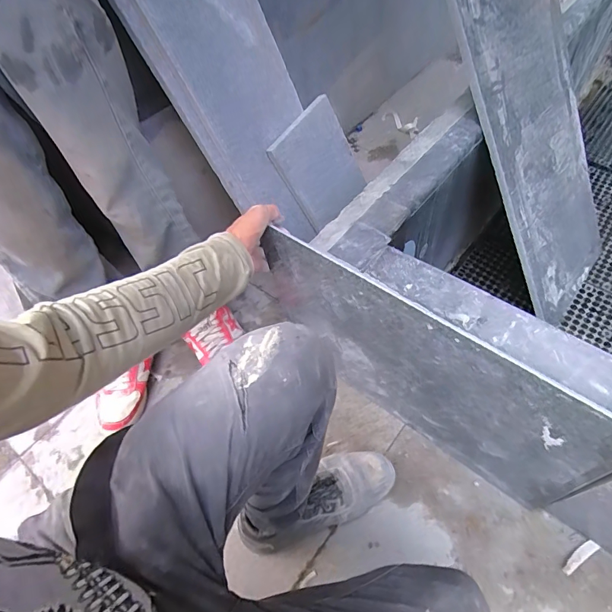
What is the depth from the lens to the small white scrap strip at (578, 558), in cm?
69.5
